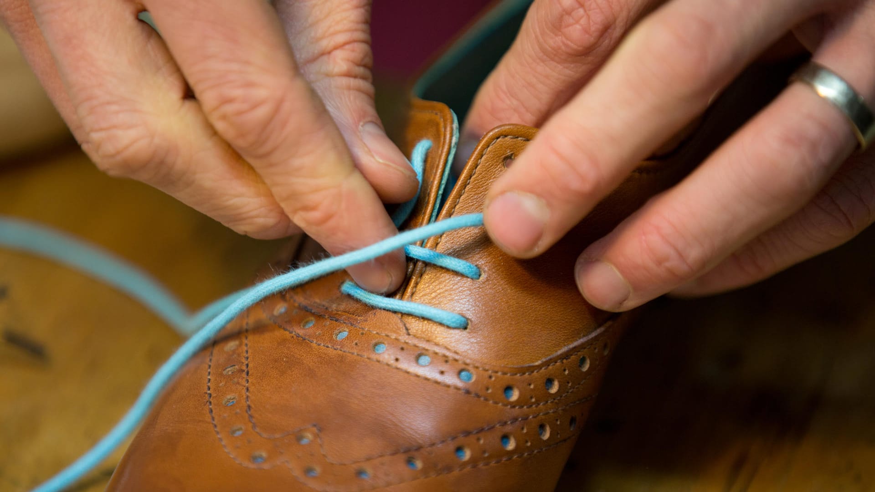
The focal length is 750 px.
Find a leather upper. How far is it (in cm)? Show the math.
Location: (402, 368)
Opposite edges: (113, 486), (686, 171)
Span in pixels = √((686 - 113)² + (486 - 171)²) = 654 px
True span ≈ 14.0 cm
Depth = focal length × true span / span in pixels = 750 × 14.0 / 654 = 16.1 cm
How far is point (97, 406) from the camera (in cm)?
21.5
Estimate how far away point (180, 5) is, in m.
0.139
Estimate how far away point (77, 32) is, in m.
0.153
